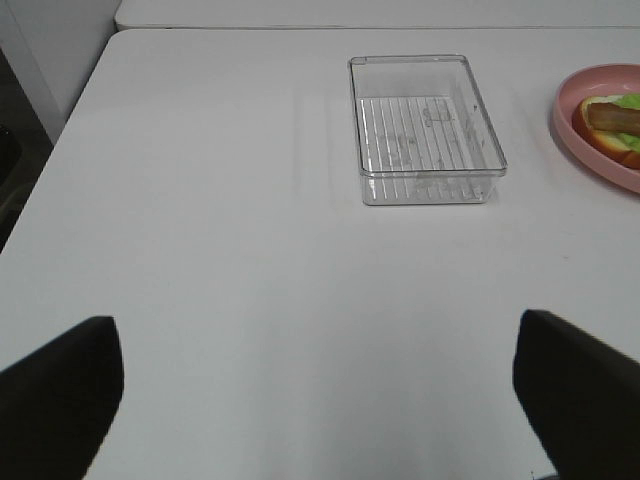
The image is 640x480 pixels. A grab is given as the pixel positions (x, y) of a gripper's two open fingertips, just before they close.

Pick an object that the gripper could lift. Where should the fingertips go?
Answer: [[346, 145], [366, 142]]

